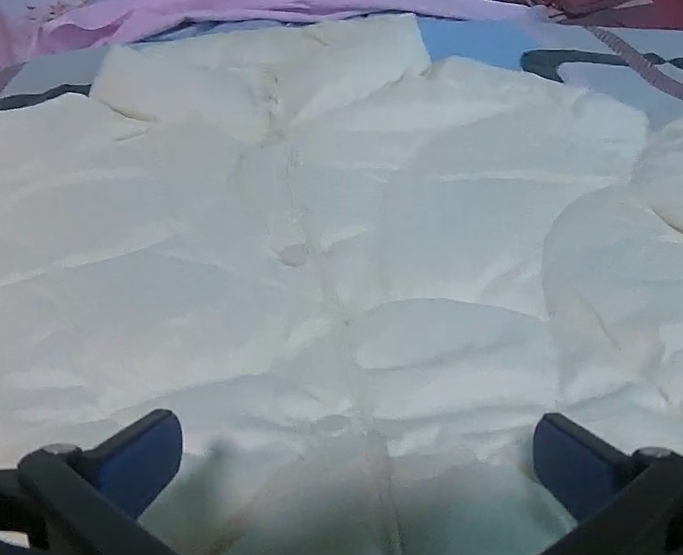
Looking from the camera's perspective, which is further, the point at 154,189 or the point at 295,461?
the point at 154,189

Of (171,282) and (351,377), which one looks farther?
(171,282)

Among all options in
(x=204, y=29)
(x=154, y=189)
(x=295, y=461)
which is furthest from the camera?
(x=204, y=29)

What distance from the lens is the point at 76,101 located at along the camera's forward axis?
0.345 meters

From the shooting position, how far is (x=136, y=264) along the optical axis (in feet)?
0.828

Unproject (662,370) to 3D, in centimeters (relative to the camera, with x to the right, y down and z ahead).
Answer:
(12.0, 3.5, 19.9)

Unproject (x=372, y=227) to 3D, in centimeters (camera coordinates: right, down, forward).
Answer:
(1.4, -2.2, 26.9)

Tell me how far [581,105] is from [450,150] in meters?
0.113

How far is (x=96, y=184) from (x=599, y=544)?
289 millimetres

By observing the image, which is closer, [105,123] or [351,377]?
[351,377]

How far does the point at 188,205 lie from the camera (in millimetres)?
282

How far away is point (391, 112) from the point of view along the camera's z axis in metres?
0.334

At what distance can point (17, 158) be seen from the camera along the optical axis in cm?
30.8

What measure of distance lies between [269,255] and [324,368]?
0.223 feet

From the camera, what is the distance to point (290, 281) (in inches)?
9.67

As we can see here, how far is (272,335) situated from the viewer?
0.734 ft

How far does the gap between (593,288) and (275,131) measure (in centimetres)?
19.3

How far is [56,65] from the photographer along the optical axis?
1.539ft

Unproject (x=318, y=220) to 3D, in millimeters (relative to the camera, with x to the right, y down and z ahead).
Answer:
(-11, -26, 275)

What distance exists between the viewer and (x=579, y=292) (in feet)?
0.768

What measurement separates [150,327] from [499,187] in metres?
0.179

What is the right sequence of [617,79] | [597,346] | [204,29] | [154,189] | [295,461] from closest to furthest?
[295,461] → [597,346] → [154,189] → [617,79] → [204,29]

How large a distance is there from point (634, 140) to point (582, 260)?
0.427 feet
